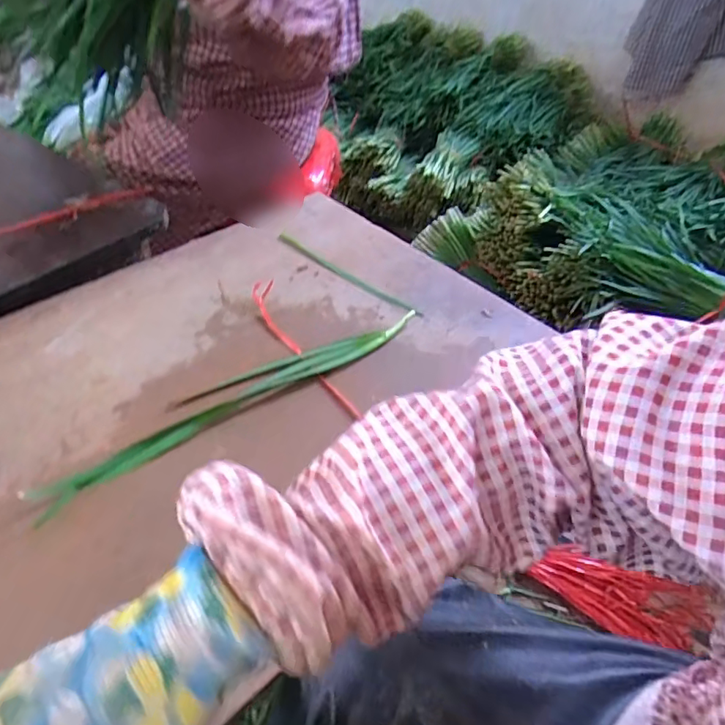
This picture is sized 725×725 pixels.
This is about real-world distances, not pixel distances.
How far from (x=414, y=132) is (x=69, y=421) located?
106.5 centimetres

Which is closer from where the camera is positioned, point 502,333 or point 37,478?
point 37,478

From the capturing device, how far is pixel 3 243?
2.071ft

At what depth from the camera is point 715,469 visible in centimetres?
20.4

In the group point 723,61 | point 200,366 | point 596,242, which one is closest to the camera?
point 200,366

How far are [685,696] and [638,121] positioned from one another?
4.797 feet

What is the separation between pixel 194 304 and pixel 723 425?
515 millimetres

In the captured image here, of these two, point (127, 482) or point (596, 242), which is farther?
point (596, 242)

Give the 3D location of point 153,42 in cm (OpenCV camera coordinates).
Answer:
(-23.9, -36.6, 61.1)

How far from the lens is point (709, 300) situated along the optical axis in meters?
0.873

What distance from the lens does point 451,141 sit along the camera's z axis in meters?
1.231

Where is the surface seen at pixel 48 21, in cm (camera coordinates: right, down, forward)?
(-33.4, -36.3, 57.0)

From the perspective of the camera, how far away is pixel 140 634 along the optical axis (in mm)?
194

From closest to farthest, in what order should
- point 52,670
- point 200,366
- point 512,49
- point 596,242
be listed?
1. point 52,670
2. point 200,366
3. point 596,242
4. point 512,49

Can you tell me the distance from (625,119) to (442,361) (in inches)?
48.45

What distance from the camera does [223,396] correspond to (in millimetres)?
499

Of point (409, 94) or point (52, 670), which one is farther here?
point (409, 94)

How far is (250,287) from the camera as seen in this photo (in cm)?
60.7

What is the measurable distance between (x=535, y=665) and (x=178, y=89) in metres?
0.860

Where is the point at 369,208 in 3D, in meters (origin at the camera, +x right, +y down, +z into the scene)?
(0.017, -0.376, 1.304)

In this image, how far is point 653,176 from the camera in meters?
1.227

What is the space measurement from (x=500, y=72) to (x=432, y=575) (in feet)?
4.717

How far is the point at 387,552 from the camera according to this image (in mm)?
219
